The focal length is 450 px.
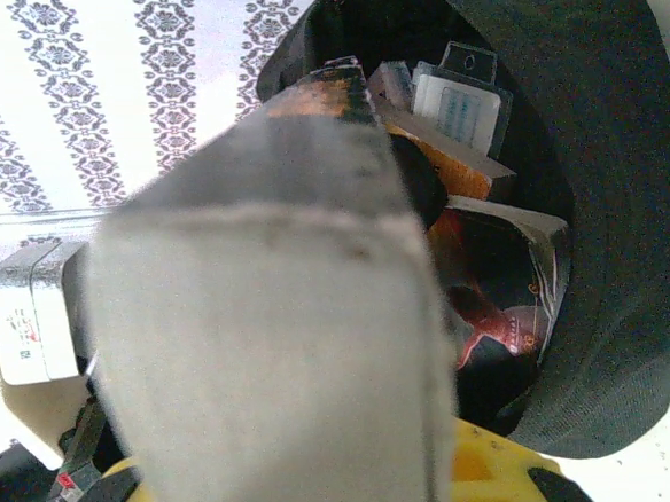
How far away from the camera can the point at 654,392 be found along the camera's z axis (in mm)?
197

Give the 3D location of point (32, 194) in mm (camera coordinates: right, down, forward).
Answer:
(-547, -103, 808)

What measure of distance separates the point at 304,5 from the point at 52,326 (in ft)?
1.797

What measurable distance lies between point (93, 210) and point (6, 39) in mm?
407

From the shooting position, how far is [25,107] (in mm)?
632

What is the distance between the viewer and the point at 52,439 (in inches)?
7.14

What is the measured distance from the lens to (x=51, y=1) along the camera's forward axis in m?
0.507

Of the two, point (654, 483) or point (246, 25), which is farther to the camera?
point (246, 25)

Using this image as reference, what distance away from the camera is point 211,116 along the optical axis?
731 millimetres

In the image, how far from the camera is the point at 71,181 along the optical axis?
80.0cm

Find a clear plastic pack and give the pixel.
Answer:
(459,96)

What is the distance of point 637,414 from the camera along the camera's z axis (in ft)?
0.670

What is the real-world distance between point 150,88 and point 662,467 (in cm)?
70.0

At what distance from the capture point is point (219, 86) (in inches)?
26.62

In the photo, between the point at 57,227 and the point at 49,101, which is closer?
the point at 49,101

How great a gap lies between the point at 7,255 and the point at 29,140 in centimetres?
27.5

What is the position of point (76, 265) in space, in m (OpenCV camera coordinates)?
(-0.096, 0.005, 0.167)

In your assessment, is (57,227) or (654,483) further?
(57,227)

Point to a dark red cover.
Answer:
[500, 289]
